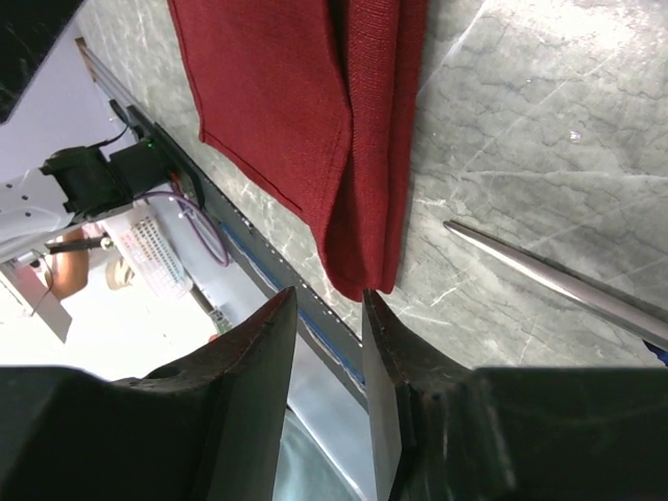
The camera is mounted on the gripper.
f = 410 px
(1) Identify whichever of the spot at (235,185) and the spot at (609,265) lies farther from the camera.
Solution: spot at (235,185)
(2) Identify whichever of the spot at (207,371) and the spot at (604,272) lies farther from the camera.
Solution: spot at (604,272)
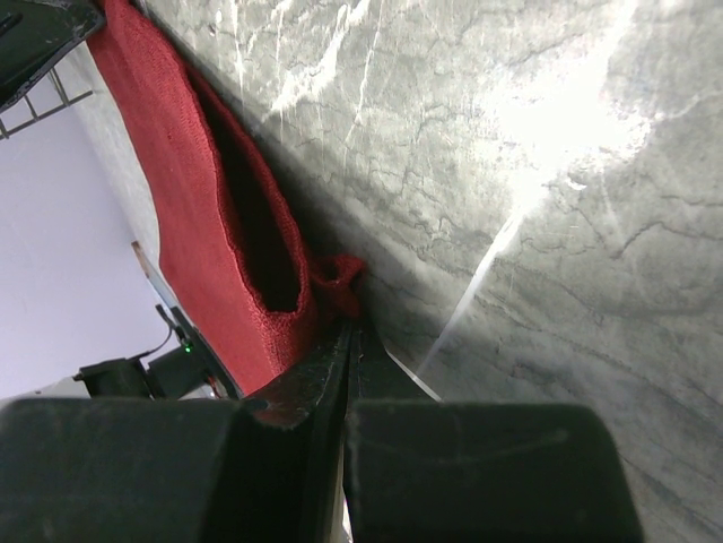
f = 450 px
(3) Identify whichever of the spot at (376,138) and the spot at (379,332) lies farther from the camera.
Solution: spot at (379,332)
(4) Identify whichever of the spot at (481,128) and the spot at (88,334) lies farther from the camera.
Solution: spot at (88,334)
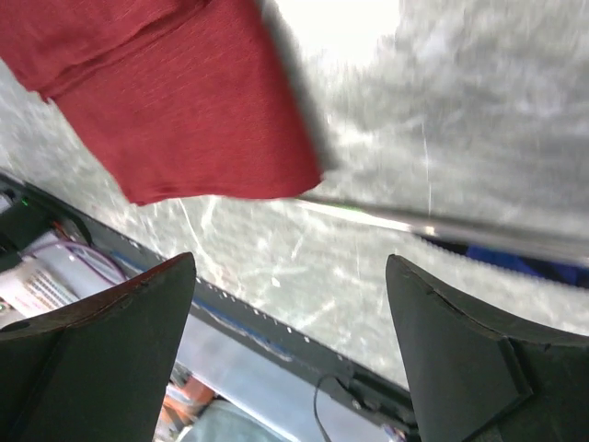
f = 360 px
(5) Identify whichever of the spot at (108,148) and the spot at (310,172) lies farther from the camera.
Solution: spot at (108,148)
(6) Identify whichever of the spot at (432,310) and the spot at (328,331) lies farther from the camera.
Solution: spot at (328,331)
